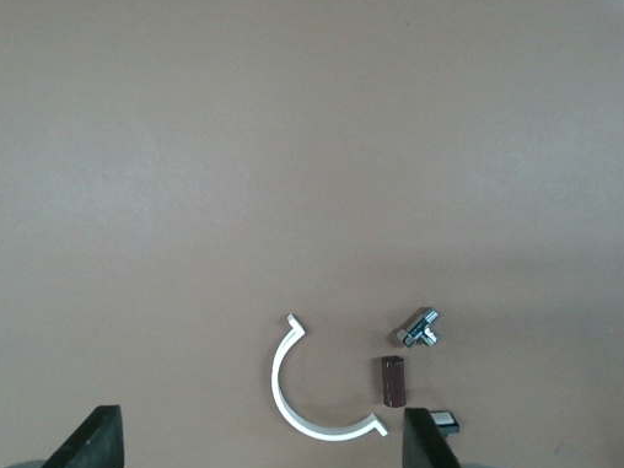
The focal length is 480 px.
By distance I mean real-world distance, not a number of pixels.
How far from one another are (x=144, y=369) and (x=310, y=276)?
0.826 feet

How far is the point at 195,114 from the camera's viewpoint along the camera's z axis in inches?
23.98

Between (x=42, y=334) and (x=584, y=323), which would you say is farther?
(x=584, y=323)

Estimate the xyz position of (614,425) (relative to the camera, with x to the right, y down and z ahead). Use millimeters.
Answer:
(414, 263, 653)

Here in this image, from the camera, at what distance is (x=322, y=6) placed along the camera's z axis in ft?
2.014

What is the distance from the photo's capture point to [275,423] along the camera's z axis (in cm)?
62.6

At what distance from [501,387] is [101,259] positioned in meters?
0.560

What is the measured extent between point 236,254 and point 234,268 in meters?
0.018

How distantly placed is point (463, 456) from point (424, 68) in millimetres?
519

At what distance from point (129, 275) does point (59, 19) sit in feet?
1.104

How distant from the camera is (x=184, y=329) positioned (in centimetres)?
61.6

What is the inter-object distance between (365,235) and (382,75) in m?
0.205

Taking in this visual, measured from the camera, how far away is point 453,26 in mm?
624

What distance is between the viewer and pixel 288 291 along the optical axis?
0.622 metres

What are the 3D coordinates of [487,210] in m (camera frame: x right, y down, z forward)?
(0.228, -0.030, 0.634)

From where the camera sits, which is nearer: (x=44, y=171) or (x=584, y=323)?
(x=44, y=171)

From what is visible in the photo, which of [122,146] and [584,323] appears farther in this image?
[584,323]

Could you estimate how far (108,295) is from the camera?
61.0cm

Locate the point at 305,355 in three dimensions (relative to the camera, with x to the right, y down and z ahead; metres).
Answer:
(-0.009, 0.162, 0.626)

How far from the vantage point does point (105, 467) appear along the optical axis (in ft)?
0.433

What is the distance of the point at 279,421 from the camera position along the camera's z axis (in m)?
0.626
